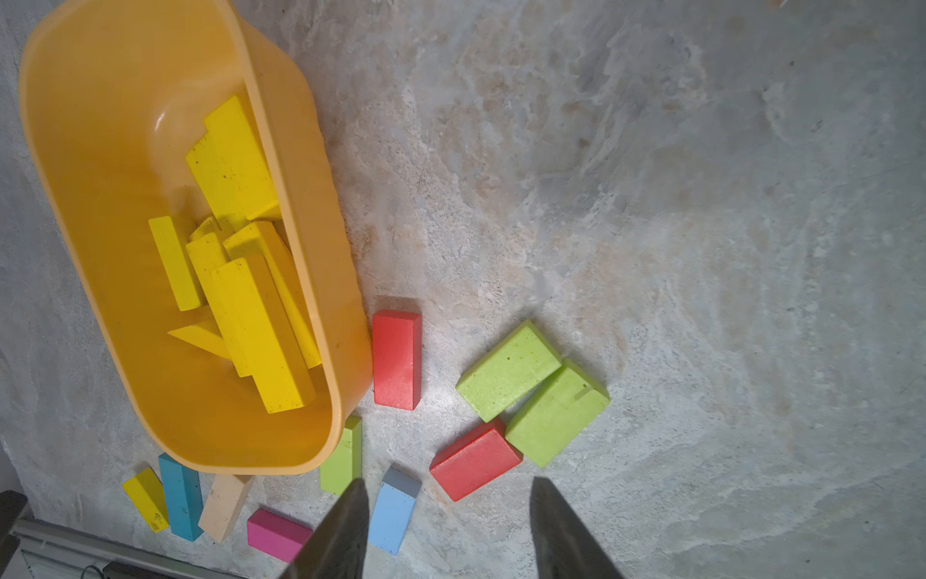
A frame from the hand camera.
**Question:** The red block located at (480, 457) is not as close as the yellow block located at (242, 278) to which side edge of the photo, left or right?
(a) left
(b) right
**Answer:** a

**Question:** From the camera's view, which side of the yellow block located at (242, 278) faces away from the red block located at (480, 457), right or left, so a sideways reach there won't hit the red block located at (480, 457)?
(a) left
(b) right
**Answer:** a

